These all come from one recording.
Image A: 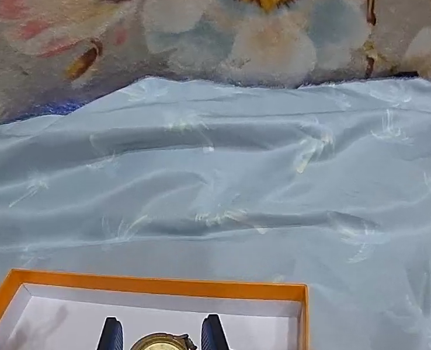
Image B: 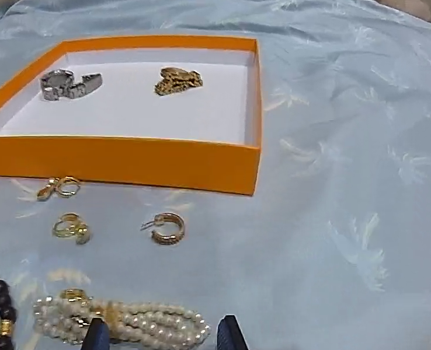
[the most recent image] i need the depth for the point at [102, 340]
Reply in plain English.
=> 3.8 inches, roughly.
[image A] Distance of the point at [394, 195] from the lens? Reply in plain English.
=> I'd say 9.9 inches.
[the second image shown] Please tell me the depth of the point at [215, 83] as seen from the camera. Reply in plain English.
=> Close to 12.7 inches.
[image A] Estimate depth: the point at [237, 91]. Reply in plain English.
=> I'd estimate 13.2 inches.
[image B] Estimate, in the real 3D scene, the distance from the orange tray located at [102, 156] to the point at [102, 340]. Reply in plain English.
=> That's roughly 4.7 inches.
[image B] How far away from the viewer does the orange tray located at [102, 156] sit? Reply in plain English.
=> Looks like 7.7 inches.
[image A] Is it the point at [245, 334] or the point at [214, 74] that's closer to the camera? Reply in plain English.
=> The point at [245, 334] sits closer.
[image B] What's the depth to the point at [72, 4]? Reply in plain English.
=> Estimated at 20.5 inches.
